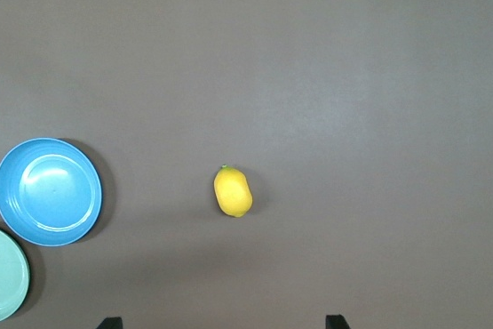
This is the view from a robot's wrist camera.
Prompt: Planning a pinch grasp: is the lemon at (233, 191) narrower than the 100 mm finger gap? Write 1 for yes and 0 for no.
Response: 1

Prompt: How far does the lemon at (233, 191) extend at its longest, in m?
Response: approximately 0.093 m

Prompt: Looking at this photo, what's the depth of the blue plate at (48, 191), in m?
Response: approximately 0.629 m

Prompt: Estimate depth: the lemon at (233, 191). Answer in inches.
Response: approximately 22.2 in

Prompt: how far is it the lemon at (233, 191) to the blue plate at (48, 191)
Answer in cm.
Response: approximately 35.0 cm

